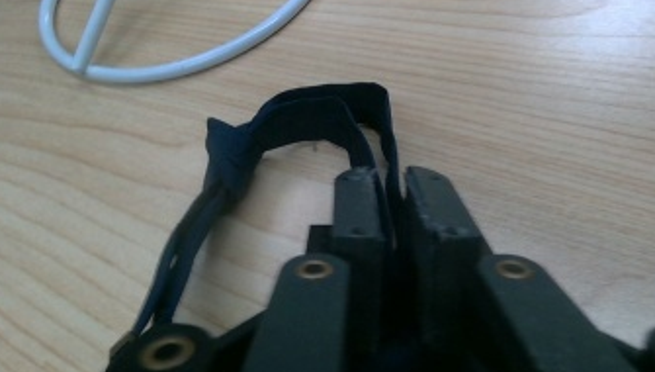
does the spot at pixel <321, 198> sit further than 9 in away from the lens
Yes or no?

no

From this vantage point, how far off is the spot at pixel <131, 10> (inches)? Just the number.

7.5

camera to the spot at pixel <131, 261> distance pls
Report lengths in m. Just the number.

0.129

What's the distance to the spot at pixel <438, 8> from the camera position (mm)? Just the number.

151

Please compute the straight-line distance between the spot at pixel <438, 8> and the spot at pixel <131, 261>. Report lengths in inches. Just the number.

5.2

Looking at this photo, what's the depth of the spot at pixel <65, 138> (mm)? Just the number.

161

